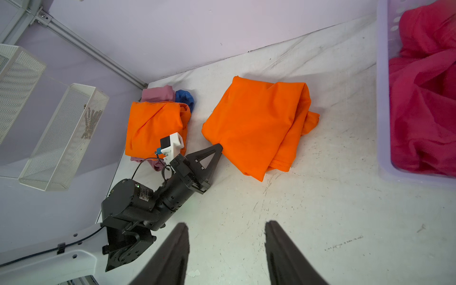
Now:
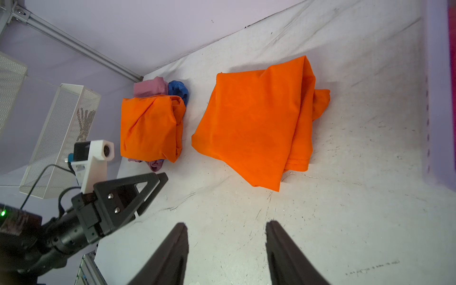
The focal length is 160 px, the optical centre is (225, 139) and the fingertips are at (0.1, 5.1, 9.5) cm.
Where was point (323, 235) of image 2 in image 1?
[308, 220]
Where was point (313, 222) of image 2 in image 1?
[300, 211]
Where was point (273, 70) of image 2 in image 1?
[279, 86]
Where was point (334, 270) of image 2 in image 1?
[316, 247]
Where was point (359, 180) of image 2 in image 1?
[335, 177]
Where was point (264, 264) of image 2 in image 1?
[259, 248]
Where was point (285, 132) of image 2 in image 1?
[278, 137]
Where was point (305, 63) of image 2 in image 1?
[304, 87]
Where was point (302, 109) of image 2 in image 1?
[295, 121]
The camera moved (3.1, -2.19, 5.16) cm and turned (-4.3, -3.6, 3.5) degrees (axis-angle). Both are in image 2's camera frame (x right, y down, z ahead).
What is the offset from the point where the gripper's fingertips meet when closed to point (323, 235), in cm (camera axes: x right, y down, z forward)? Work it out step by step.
Match in image 1: (308, 220)
Lens distortion: small
Without the rotation = (308, 220) rotated by (4.3, 3.6, -3.5) degrees = (323, 203)
Parallax in y = 203 - 235 = -32 px
Pixels from centre = 203 - 139 = 64 px
Depth = (focal length * move down - pixels from centre * move ahead) / parallax = (160 * (-2.19) - 64 * 5.16) / (-32) = (-350.4 - 330.24) / (-32) = -680.64 / (-32) = 21.3 cm
Right of the camera ~ 13.2 cm
Down from the camera ~ 11.9 cm
Offset = (right, down, depth) - fingertips = (13.2, 11.9, 21.3) - (0.1, 5.1, 9.5) = (13.1, 6.8, 11.8) cm
Is that point where the fingertips would close? no
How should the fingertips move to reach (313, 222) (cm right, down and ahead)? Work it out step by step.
Match in image 1: (300, 211)
Lens distortion: small
Without the rotation = (300, 211) rotated by (4.3, 3.6, -3.5) degrees = (314, 194)
Parallax in y = 194 - 222 = -28 px
Pixels from centre = 194 - 139 = 55 px
Depth = (focal length * move down - pixels from centre * move ahead) / parallax = (160 * (-2.19) - 55 * 5.16) / (-28) = (-350.4 - 283.8) / (-28) = -634.2 / (-28) = 22.7 cm
Right of the camera ~ 12.6 cm
Down from the camera ~ 11.0 cm
Offset = (right, down, depth) - fingertips = (12.6, 11.0, 22.7) - (0.1, 5.1, 9.5) = (12.5, 5.9, 13.2) cm
Is that point where the fingertips would close? no
